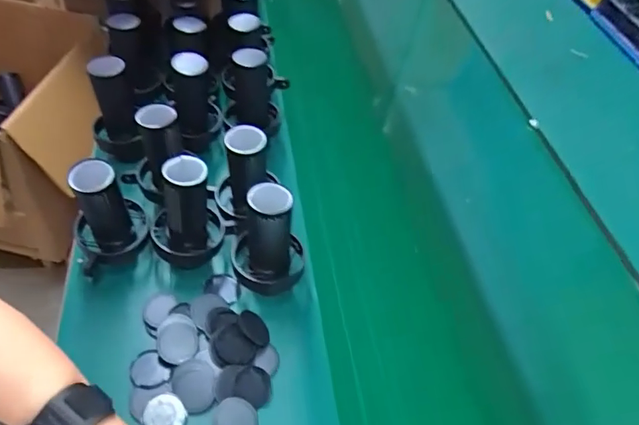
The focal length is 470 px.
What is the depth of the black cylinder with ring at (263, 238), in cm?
60.6
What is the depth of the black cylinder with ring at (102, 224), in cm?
62.0
